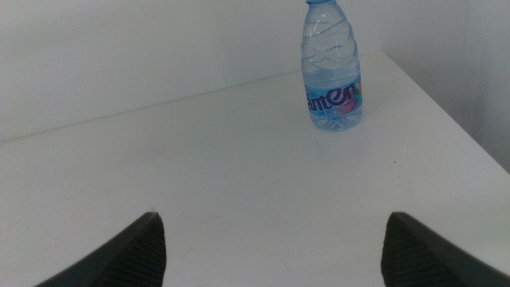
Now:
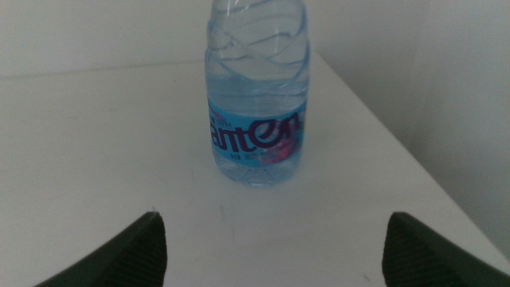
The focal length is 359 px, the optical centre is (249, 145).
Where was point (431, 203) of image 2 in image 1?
[446, 128]
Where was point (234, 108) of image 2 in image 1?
[318, 85]
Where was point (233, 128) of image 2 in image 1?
[318, 96]
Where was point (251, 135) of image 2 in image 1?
[328, 99]
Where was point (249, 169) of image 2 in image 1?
[330, 120]
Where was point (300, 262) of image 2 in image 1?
[359, 159]
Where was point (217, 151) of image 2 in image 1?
[312, 113]
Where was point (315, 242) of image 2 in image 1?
[369, 151]
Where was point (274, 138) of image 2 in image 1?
[341, 99]
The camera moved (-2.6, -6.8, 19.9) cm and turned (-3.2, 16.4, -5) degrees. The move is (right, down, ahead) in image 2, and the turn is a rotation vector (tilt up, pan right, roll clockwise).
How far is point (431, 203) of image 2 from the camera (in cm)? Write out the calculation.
In image 1: (446, 128)
Lens distortion: small
With the camera's turn undone = (446, 128) rotated by (3.2, -16.4, 5) degrees = (330, 122)
Disparity in x = 330 - 431 = -101 px
Pixels from centre = 330 - 249 = 81 px
Depth = (focal length * move right - pixels from centre * move ahead) / disparity = (359 * (-2.6) - 81 * 19.9) / (-101) = (-933.4 - 1611.9) / (-101) = -2545.3 / (-101) = 25.2 cm
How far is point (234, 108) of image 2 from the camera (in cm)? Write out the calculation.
In image 1: (318, 85)
Lens distortion: small
With the camera's turn undone = (318, 85) rotated by (3.2, -16.4, 5) degrees = (220, 67)
Disparity in y = 67 - 108 = -41 px
Pixels from centre = 67 - 145 = -78 px
Depth = (focal length * move down - pixels from centre * move ahead) / disparity = (359 * (-6.8) - (-78) * 19.9) / (-41) = (-2441.2 - (-1552.2)) / (-41) = -889 / (-41) = 21.7 cm
